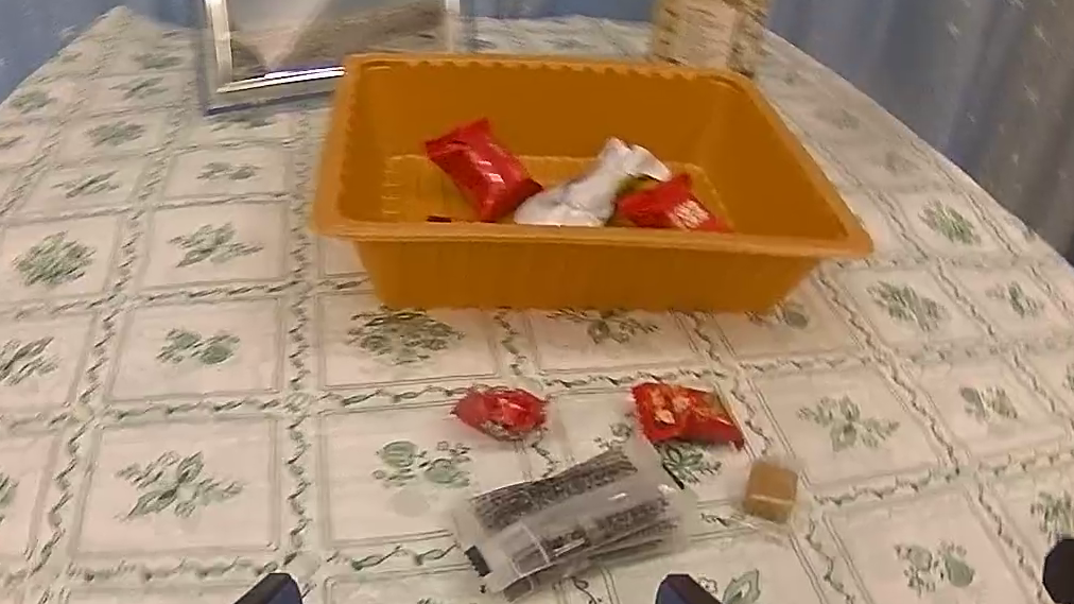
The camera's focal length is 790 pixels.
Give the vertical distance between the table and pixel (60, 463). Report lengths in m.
0.000m

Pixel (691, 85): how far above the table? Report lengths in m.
0.058m

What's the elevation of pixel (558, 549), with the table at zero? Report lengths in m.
0.020m

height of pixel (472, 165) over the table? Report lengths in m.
0.029m

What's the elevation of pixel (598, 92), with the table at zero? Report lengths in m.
0.048m

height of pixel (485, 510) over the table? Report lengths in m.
0.016m

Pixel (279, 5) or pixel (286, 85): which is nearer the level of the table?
pixel (286, 85)

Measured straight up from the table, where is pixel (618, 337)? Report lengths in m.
0.000m

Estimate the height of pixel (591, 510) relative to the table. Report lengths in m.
0.021m

